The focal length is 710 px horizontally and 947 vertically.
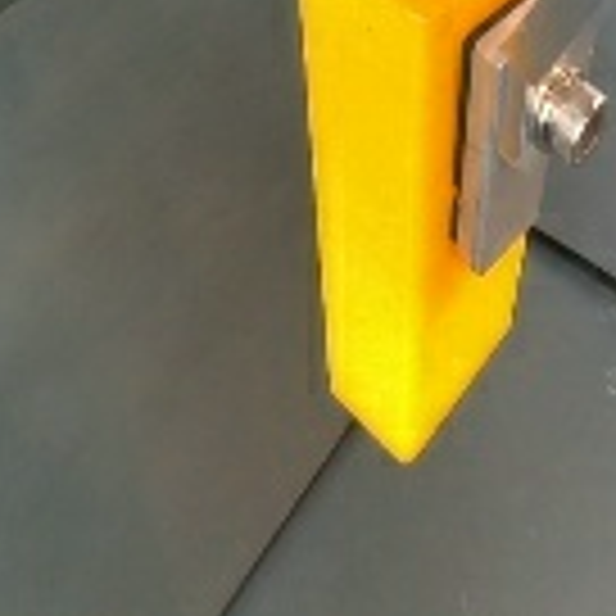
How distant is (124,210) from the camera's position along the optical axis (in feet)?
1.061

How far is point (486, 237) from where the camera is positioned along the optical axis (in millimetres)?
132

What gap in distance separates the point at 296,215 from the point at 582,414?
0.173 meters

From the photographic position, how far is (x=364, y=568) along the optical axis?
13.57 inches

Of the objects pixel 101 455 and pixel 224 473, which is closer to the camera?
pixel 101 455

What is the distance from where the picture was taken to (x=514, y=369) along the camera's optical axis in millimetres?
389

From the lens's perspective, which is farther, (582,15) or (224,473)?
(224,473)

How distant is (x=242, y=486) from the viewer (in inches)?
13.52

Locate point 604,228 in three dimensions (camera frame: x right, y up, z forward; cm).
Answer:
(17.5, 3.5, 40.2)

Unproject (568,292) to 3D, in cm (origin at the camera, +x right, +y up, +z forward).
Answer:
(15.6, 0.7, 41.0)

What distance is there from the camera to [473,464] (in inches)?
14.33

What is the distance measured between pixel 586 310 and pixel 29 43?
303 millimetres

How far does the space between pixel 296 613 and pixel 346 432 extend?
0.077m

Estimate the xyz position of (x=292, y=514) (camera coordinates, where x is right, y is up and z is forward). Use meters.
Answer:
(-0.007, -0.079, 0.363)

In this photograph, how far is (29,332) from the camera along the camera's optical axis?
30.1 centimetres

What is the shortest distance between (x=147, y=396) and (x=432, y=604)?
151 millimetres

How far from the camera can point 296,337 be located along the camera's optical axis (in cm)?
36.3

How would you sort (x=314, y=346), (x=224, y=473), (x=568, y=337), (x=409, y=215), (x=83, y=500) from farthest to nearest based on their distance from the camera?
(x=568, y=337), (x=314, y=346), (x=224, y=473), (x=83, y=500), (x=409, y=215)

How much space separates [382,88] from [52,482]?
0.229 meters

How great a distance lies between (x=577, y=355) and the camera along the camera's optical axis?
1.270 ft

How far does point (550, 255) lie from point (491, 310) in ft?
0.882

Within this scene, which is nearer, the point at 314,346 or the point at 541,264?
the point at 314,346

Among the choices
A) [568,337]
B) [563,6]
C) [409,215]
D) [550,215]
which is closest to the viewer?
[563,6]
